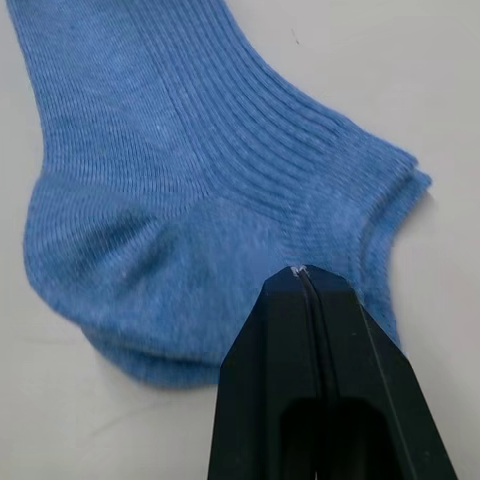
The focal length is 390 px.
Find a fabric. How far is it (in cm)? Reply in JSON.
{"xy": [195, 177], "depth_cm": 11.5}
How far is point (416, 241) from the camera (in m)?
0.11
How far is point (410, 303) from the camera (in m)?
0.10
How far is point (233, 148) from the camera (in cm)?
11.9
